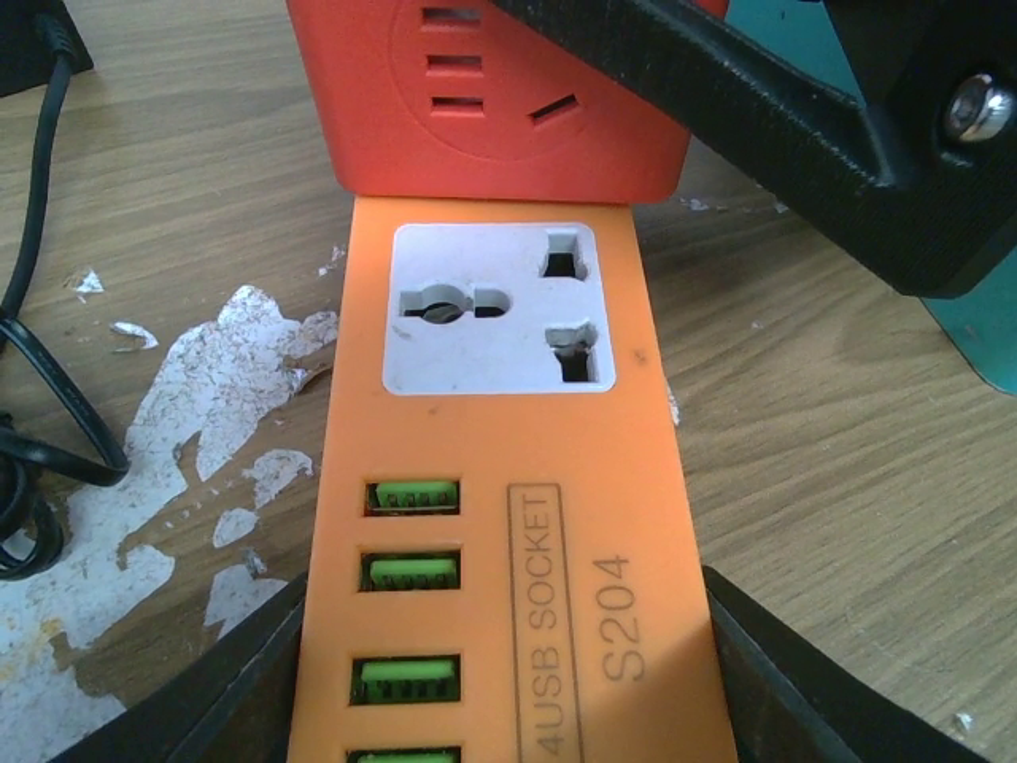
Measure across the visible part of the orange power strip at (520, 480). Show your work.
Physical size ~ 5.0 cm
Edges: (321, 480), (682, 480)
Apparent size = 682 - 321 = 361 px
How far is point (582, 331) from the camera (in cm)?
9.9
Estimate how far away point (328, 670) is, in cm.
7.4
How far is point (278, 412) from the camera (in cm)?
11.9
